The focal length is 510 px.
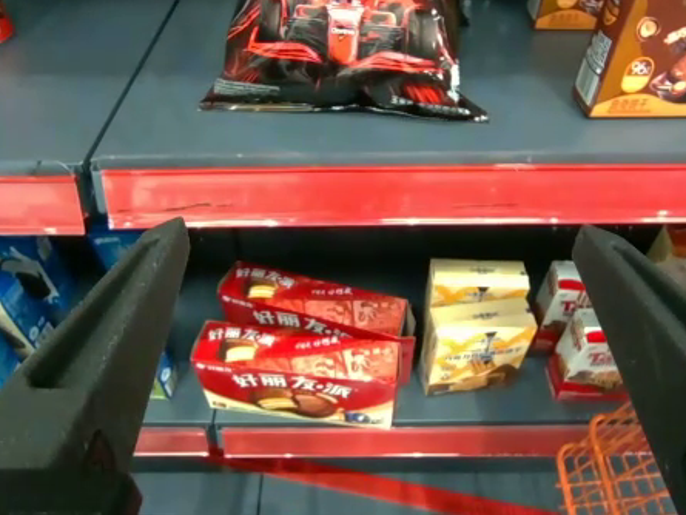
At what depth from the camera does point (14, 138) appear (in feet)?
1.187

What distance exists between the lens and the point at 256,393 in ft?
2.089

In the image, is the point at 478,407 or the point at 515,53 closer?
the point at 515,53

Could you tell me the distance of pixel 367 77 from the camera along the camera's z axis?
1.167 ft

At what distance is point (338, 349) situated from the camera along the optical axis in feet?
2.016

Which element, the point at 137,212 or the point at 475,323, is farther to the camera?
the point at 475,323

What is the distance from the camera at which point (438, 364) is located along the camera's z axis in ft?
2.198

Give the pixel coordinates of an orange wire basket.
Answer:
(622, 461)

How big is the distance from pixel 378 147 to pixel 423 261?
1.463ft

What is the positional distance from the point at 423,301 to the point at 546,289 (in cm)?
17.4

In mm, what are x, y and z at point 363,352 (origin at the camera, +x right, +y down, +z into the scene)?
(25, 116, 614)

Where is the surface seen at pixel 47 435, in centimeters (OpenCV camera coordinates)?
(-4.0, 2.4, 6.9)

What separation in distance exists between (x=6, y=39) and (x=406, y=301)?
52.1cm

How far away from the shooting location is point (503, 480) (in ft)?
2.405

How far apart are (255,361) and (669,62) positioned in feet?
1.638

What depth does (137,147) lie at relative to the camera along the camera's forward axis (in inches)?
13.98

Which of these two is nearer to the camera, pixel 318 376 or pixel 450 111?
pixel 450 111

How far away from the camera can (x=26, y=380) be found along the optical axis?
76mm
